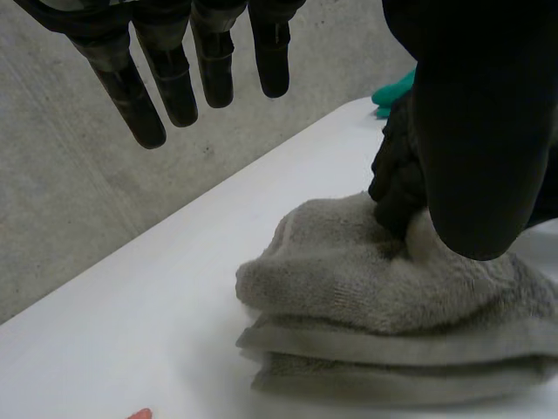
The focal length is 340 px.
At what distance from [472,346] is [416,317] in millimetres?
30

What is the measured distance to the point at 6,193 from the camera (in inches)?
21.03

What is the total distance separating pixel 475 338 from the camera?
17.8cm

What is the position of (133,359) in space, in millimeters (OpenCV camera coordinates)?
(-141, 141, 327)

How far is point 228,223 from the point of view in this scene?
20.65 inches

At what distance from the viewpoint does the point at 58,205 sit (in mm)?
577

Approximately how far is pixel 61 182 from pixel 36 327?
0.235 m

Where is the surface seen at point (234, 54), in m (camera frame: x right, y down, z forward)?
(-0.096, -0.338, 0.729)

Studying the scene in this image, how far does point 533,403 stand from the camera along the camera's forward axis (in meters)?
0.172

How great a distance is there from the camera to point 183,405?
25.7 centimetres

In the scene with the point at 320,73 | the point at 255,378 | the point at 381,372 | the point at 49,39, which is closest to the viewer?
the point at 381,372

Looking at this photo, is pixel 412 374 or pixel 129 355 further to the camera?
pixel 129 355

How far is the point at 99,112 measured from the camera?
59.5 centimetres

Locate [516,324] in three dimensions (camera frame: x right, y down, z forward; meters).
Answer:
(0.120, 0.057, 0.172)

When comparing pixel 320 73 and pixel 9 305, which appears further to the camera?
pixel 320 73

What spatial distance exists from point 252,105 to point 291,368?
639 mm

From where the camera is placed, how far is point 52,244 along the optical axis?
1.901 feet

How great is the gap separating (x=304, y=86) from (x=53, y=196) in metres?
0.595

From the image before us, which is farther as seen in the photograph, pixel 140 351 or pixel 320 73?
pixel 320 73

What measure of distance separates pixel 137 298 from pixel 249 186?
0.289 meters

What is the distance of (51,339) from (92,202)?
25.4 centimetres

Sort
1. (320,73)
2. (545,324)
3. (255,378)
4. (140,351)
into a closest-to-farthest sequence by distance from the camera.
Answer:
(545,324), (255,378), (140,351), (320,73)

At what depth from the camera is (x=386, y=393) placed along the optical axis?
0.200m
